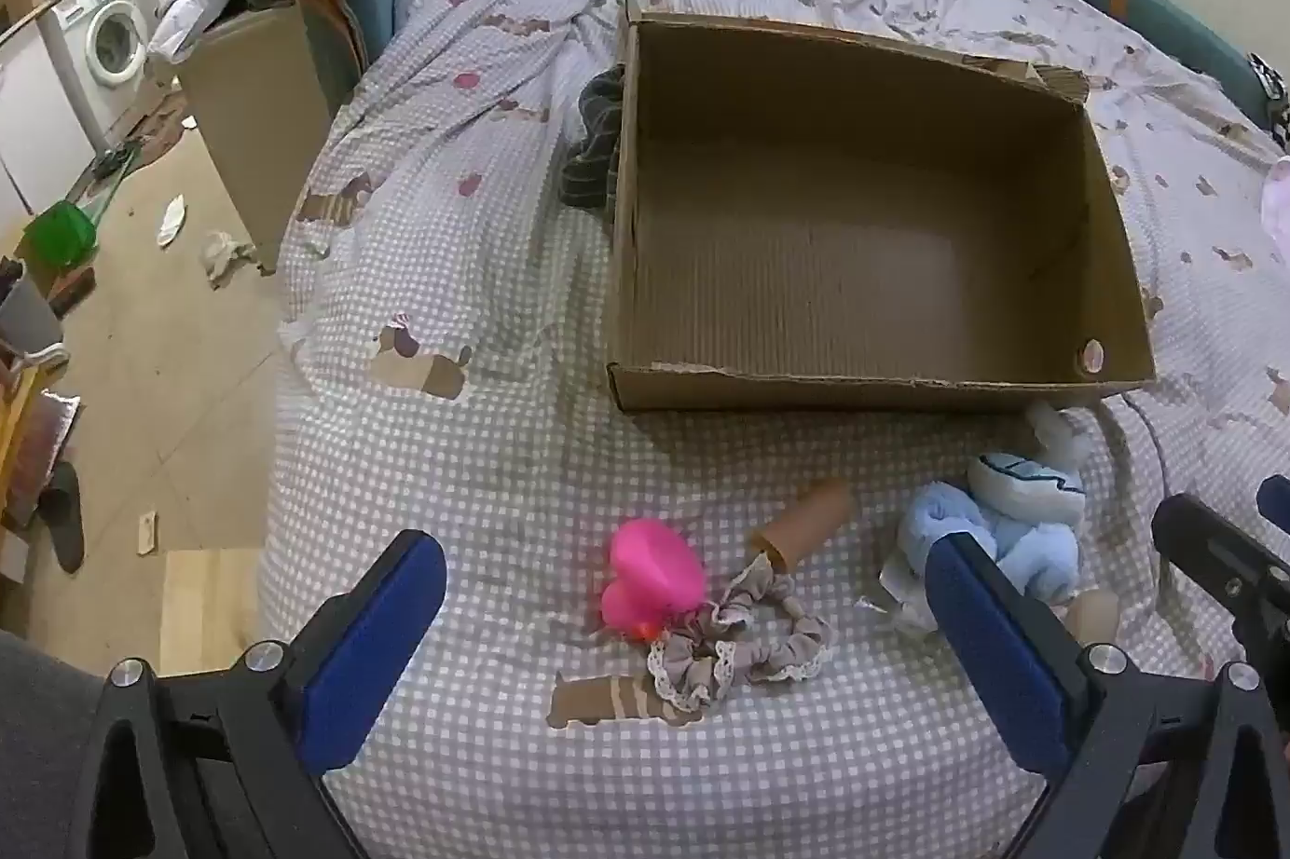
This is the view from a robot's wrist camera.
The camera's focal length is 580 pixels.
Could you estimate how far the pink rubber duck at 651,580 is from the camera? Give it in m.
~0.211 m.
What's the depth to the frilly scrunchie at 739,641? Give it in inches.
~8.7 in.
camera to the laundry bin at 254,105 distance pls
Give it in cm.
~61.2 cm.
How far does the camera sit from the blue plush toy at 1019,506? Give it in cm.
~22.4 cm.
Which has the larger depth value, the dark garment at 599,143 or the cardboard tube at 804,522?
The dark garment.
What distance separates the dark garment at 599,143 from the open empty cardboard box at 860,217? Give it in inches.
~7.1 in.
